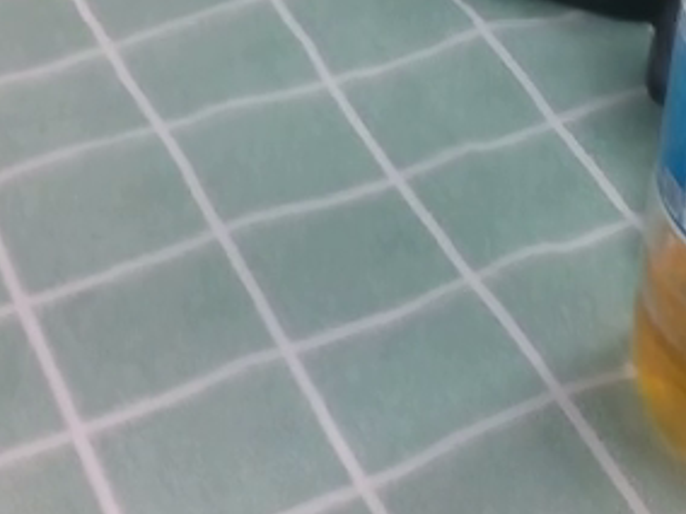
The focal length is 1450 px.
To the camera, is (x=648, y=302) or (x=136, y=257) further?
(x=136, y=257)

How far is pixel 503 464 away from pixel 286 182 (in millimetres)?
96

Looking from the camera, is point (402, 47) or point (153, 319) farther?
point (402, 47)

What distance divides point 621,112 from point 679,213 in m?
0.121

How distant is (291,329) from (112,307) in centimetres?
4.0

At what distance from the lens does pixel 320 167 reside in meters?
0.362

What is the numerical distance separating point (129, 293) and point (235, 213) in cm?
3.3

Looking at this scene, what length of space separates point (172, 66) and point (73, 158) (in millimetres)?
40

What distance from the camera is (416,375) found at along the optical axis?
31.9 centimetres

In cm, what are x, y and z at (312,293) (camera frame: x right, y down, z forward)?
(-0.7, 0.8, 33.5)

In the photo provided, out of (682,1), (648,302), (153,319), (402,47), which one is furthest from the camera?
(402,47)

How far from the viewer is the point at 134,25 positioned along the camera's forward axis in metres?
0.400

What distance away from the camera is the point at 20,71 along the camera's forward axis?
388 mm

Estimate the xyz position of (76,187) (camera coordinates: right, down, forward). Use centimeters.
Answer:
(-6.4, -1.7, 35.9)

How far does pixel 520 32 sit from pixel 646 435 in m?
0.137

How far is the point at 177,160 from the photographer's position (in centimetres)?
36.4

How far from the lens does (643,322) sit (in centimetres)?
29.3

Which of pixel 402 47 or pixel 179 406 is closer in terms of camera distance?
pixel 179 406

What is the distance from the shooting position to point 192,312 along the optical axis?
332mm

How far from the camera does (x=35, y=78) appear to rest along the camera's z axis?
0.386 m

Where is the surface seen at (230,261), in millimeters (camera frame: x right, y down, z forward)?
(-26, 1, 342)

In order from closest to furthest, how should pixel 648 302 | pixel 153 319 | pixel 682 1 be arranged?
pixel 682 1 → pixel 648 302 → pixel 153 319

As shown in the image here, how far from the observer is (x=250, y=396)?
0.317 meters
